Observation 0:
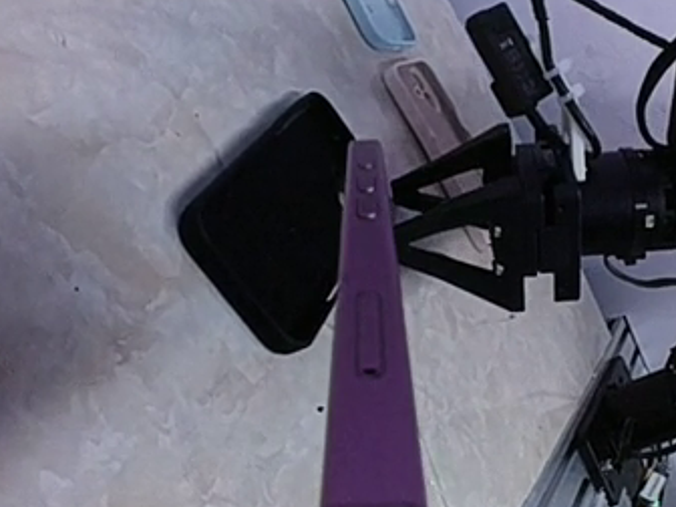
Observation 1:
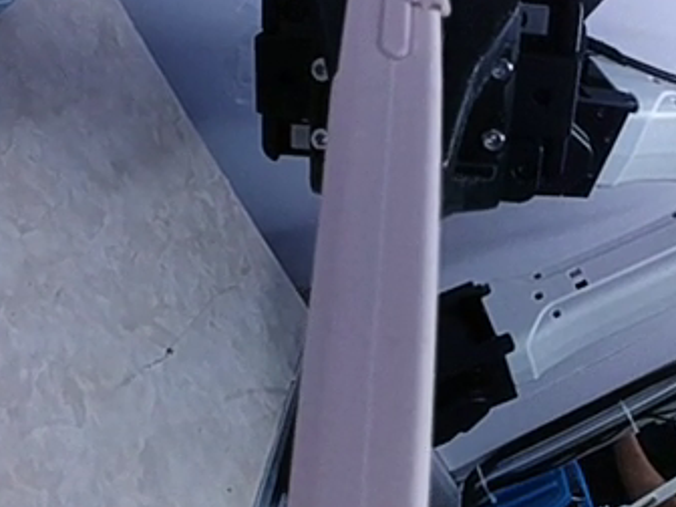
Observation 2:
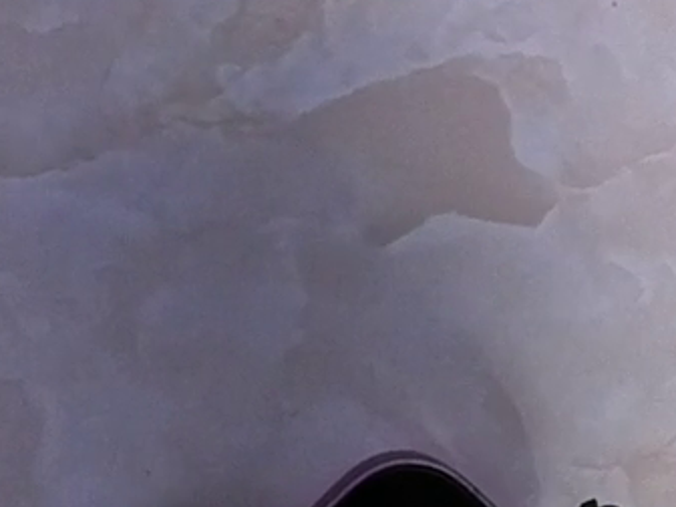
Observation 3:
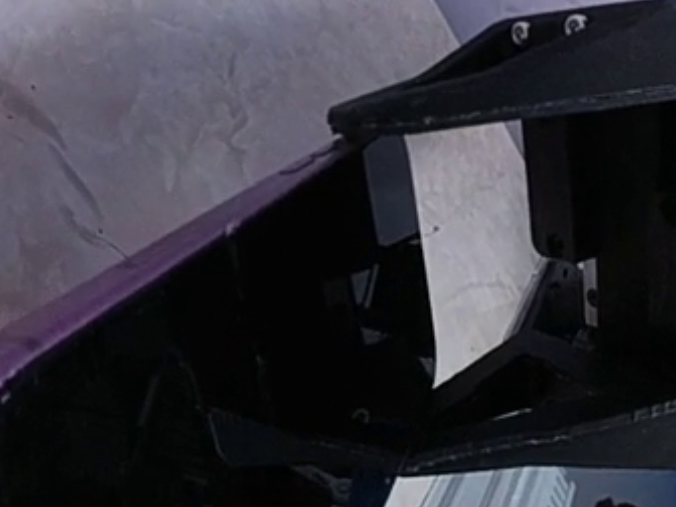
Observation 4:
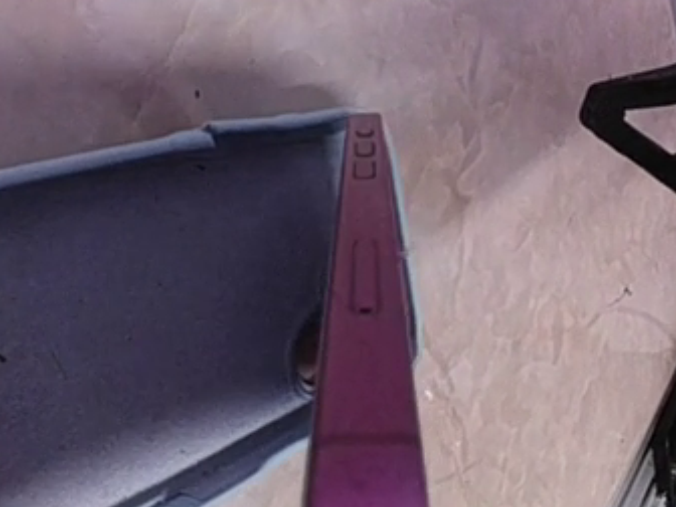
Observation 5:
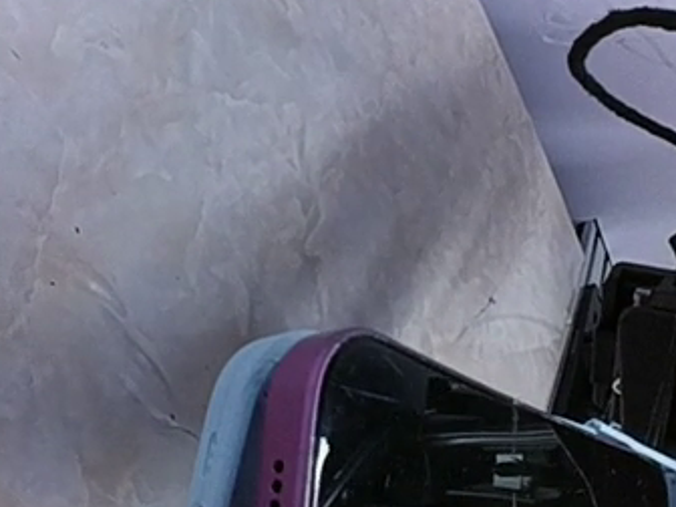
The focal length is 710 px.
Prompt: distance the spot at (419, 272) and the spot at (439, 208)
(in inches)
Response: 2.2

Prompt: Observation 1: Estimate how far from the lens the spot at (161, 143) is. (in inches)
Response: 20.2

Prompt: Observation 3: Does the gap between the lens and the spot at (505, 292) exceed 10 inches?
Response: yes

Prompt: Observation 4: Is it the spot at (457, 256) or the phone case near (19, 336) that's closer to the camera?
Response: phone case near (19, 336)

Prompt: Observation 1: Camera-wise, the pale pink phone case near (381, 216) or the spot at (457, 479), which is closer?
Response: pale pink phone case near (381, 216)

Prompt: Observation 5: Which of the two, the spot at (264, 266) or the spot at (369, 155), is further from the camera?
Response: spot at (369, 155)

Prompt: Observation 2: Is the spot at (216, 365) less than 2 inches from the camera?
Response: no

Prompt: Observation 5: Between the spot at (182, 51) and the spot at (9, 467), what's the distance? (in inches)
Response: 6.3

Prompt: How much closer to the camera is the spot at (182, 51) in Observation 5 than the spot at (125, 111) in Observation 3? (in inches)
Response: 1.5

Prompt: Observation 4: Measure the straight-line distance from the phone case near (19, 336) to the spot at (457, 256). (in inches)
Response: 6.0

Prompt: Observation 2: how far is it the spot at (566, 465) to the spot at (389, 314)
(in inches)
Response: 1.5

